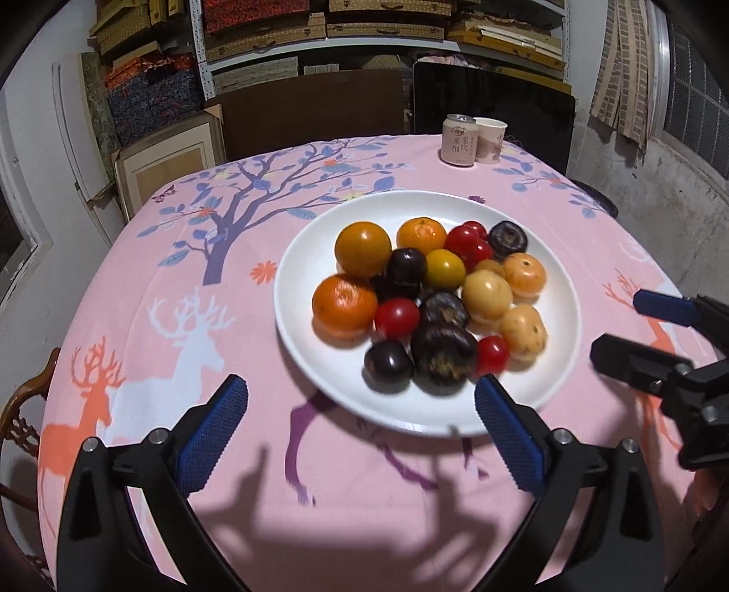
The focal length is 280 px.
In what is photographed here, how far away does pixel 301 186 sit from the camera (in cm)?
40.0

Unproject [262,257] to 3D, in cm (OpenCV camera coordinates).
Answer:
(-10.5, -4.7, 28.8)

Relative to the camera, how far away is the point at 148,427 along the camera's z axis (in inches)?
6.20

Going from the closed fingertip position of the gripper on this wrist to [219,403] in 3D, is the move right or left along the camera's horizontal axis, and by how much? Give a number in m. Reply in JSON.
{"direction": "left", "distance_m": 0.050}

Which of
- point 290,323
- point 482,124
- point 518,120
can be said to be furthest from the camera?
point 518,120

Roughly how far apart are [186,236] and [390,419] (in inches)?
14.06

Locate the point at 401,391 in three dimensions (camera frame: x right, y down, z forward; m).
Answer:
(0.027, 0.060, 0.177)

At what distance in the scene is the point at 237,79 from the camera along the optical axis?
883 mm

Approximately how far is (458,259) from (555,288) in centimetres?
10.3

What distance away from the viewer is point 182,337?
22.0cm

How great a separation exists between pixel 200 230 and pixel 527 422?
1.334 ft

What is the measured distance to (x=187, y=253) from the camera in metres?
0.30

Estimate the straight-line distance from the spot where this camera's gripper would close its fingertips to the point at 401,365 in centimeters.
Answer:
4.5

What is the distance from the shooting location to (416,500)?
0.14m

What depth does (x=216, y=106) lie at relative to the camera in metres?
0.90

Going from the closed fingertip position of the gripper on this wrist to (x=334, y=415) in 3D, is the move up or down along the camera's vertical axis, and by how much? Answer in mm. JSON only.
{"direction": "down", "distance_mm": 43}

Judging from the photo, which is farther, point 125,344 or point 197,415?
point 125,344

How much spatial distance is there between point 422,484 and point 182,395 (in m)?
0.19

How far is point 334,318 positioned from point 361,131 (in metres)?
1.24

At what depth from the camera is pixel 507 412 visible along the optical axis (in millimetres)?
80

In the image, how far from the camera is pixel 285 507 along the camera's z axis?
134 millimetres

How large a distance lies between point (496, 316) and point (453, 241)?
0.07 metres

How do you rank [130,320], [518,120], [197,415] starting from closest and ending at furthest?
1. [197,415]
2. [130,320]
3. [518,120]

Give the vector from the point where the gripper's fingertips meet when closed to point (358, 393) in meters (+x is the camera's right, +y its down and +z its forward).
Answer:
(-0.001, 0.024, 0.039)

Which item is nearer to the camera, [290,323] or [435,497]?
[435,497]

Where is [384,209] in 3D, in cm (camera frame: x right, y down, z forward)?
(2.6, -9.9, 29.4)

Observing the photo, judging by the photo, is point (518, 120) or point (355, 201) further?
point (518, 120)
